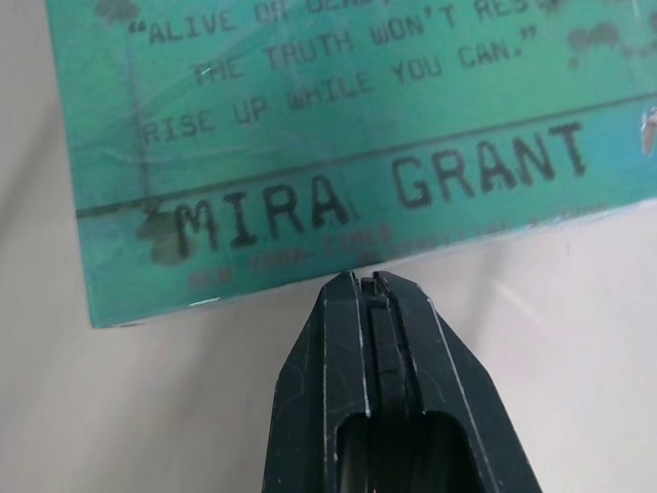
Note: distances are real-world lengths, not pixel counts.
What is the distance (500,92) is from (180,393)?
5.29 inches

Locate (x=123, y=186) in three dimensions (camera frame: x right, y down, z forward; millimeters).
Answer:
(-47, -14, 96)

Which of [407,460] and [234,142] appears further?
[234,142]

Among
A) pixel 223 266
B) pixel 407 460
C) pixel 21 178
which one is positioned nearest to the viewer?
pixel 407 460

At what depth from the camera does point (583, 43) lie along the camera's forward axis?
10.2 cm

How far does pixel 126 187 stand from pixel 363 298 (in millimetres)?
62

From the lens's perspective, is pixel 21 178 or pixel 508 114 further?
pixel 21 178

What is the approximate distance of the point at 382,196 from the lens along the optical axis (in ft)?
0.310

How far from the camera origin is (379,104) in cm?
9.9

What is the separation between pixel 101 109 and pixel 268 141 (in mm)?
43

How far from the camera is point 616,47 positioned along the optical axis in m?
0.102

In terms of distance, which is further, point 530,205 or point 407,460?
point 530,205

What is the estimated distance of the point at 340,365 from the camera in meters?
0.064

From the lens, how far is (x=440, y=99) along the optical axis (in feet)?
0.324

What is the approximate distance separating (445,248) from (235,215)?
1.93 inches

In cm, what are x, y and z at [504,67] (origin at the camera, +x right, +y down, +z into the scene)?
(4.6, -4.4, 10.1)

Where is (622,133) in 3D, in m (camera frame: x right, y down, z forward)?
(0.074, -0.028, 0.099)

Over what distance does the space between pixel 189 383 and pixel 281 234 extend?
76 mm

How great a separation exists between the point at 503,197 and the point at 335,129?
1.69 inches

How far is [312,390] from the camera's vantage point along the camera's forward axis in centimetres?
6.2

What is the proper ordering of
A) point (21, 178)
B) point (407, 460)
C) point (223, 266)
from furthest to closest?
point (21, 178)
point (223, 266)
point (407, 460)

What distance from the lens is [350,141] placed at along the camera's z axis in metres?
0.097

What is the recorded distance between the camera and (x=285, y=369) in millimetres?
67
